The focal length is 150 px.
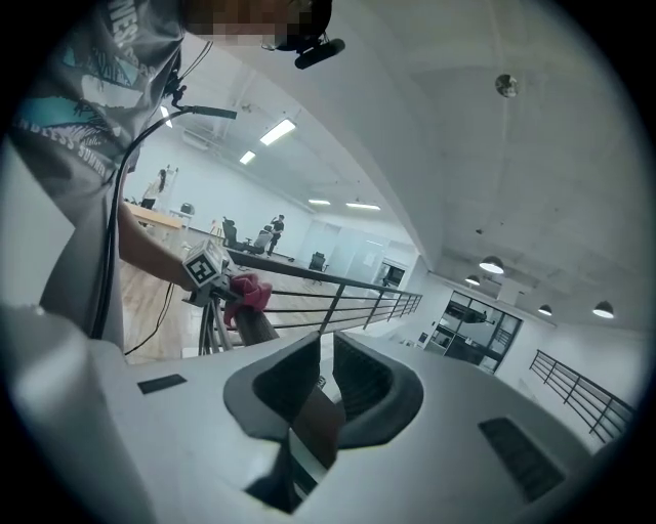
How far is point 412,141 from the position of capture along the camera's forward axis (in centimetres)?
165.5

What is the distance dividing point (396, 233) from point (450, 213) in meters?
1.883

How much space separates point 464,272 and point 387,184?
6.701 meters

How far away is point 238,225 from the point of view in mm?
5761

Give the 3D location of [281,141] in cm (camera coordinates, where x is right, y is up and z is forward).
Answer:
(-137.3, 341.3, 375.1)

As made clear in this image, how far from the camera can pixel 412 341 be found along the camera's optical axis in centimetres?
634.2

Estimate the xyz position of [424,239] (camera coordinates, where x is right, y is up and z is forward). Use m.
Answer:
(2.258, 0.455, 3.289)

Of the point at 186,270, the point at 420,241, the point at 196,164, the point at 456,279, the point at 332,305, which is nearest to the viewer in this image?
the point at 186,270

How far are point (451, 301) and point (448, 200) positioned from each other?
5.134 metres

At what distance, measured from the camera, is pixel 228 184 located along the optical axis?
5.015 metres

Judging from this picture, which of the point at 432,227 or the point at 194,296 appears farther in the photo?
the point at 432,227

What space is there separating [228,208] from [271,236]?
2.709m

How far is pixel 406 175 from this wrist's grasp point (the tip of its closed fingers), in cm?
229.6

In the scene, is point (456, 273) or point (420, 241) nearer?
point (420, 241)

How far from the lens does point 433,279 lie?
21.243ft

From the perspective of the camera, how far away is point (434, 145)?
2.062 m

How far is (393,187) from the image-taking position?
5.465 feet

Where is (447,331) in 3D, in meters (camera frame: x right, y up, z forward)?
(5.445, -3.307, 5.712)

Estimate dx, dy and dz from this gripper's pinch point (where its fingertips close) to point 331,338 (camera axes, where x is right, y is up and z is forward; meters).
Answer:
(0.047, -1.080, 1.968)

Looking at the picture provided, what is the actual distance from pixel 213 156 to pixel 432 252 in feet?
27.137

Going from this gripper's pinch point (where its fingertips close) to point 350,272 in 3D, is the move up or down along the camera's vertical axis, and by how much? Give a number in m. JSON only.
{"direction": "down", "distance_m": 0.454}

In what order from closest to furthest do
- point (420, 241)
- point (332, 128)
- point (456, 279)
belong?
point (332, 128) → point (420, 241) → point (456, 279)

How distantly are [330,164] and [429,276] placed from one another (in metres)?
6.442

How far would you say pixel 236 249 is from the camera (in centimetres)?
356.1

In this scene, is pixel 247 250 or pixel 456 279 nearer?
pixel 247 250

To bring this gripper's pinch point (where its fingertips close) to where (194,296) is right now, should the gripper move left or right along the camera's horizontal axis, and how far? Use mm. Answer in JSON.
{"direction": "left", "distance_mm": 314}

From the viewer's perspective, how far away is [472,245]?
167.88 inches
